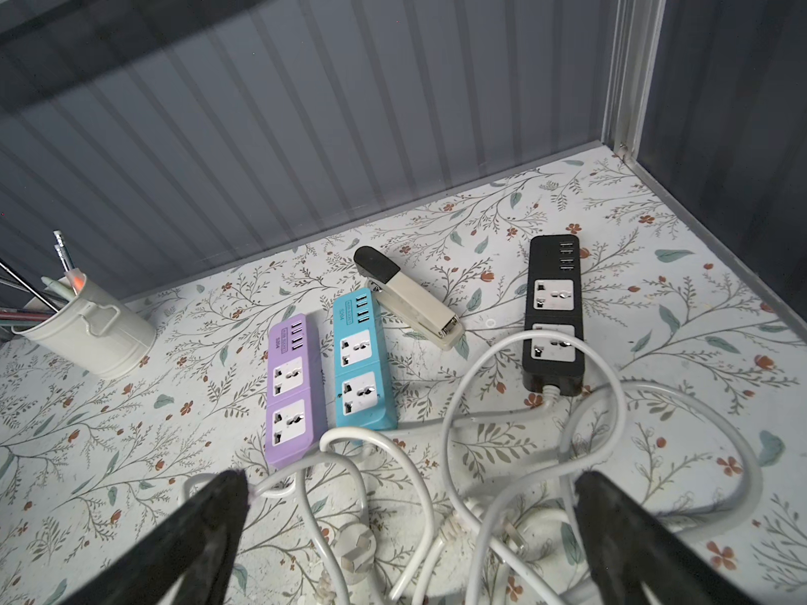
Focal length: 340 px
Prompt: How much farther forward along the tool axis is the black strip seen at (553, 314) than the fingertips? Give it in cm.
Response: Roughly 20.9 cm ahead of the tips.

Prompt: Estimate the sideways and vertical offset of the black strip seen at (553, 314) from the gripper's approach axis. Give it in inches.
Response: The alignment correction needed for the black strip seen at (553, 314) in the end effector's frame is 4.9 in right and 2.5 in down.

